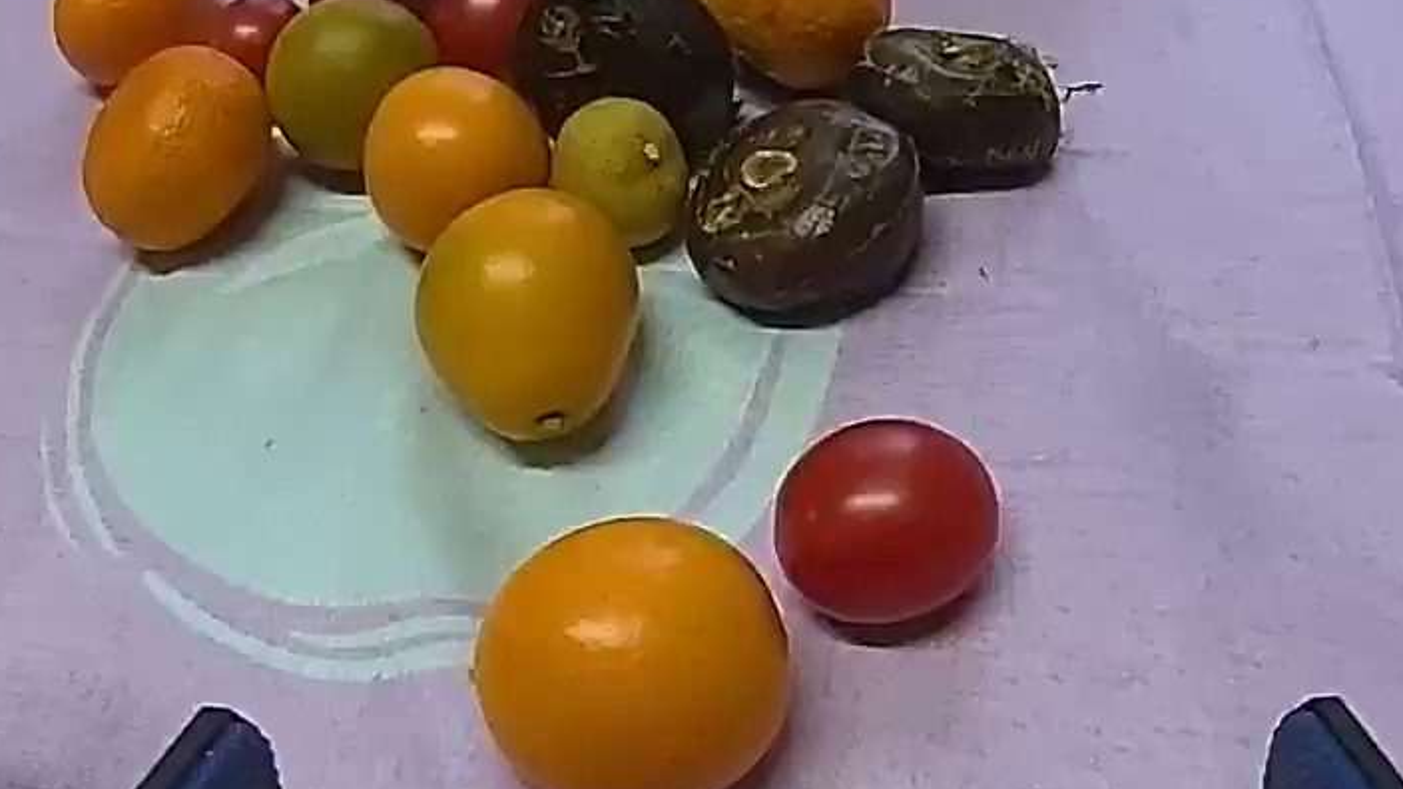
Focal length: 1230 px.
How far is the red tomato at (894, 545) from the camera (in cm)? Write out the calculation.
Actual span ≈ 2.9 cm
Endpoints: (852, 423), (922, 624)
Span in pixels = sqrt((922 - 852)^2 + (624 - 423)^2) = 213 px
Depth = focal length * actual span / span in pixels = 1230 * 2.9 / 213 = 16.7 cm
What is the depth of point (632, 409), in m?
0.206
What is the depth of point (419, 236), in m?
0.224
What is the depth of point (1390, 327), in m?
0.204
